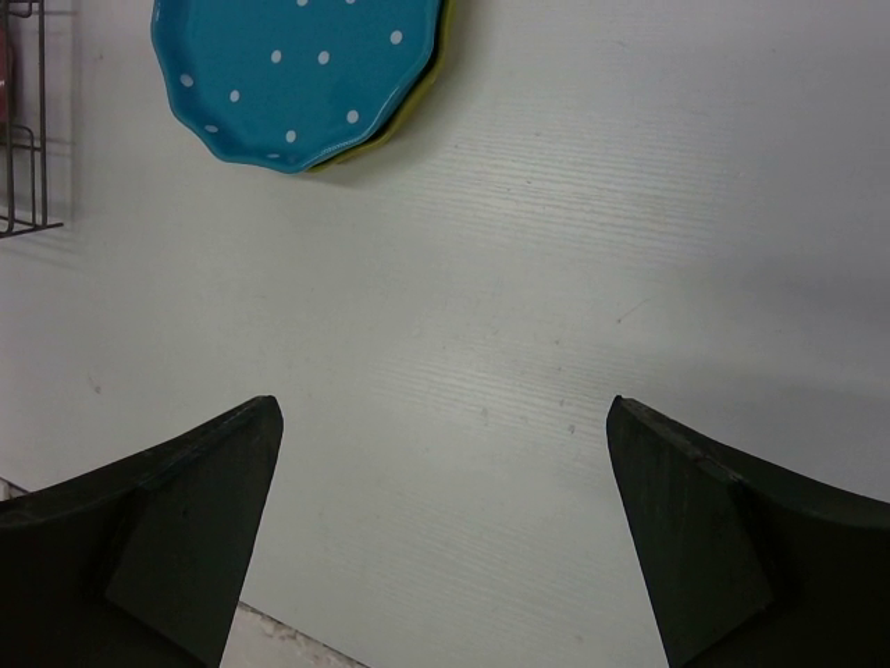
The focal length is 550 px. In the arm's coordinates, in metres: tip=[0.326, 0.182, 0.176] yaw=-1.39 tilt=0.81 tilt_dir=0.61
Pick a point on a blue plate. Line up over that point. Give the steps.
Blue plate: at (282, 84)
Where the gripper would land: (566, 330)
Error right in the picture: about -0.163 m
Error up in the picture: about 0.143 m
Picture right, in the arm's axes = (cos(yaw), sin(yaw)) = (cos(-1.39), sin(-1.39)) = (0.180, -0.984)
Picture up, in the arm's axes = (-sin(yaw), cos(yaw)) = (0.984, 0.180)
Move = error right * picture right + error up * picture up = -0.163 * (0.180, -0.984) + 0.143 * (0.984, 0.180) = (0.111, 0.186) m
Target = tip + move = (0.326, 0.182) + (0.111, 0.186) = (0.437, 0.368) m
Length of the move = sqrt(0.111^2 + 0.186^2) = 0.217 m
Already lined up (within 0.02 m)? 0.217 >= 0.02, so no
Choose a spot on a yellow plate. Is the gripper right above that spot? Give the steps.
Yellow plate: at (419, 93)
Where the gripper would land: (566, 330)
Error right in the picture: about -0.082 m
Error up in the picture: about 0.131 m
Picture right, in the arm's axes = (cos(yaw), sin(yaw)) = (cos(-1.39), sin(-1.39)) = (0.180, -0.984)
Picture up, in the arm's axes = (-sin(yaw), cos(yaw)) = (0.984, 0.180)
Move = error right * picture right + error up * picture up = -0.082 * (0.180, -0.984) + 0.131 * (0.984, 0.180) = (0.114, 0.104) m
Target = tip + move = (0.326, 0.182) + (0.114, 0.104) = (0.440, 0.286) m
Length of the move = sqrt(0.114^2 + 0.104^2) = 0.154 m
Lined up (within 0.02 m)? 0.154 >= 0.02, so no
